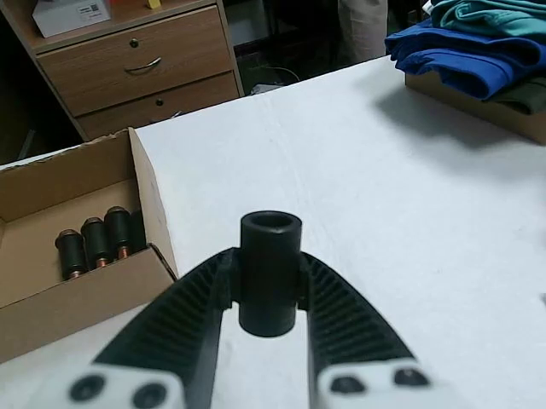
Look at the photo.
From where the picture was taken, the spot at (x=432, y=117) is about 34.9 cm away.
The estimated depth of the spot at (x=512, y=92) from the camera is 27.6 cm.
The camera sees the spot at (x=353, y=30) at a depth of 106.5 cm.
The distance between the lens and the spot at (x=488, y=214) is 27.0 cm.
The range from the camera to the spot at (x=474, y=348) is 21.3 cm.
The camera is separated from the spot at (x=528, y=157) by 29.7 cm.
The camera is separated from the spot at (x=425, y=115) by 35.2 cm.
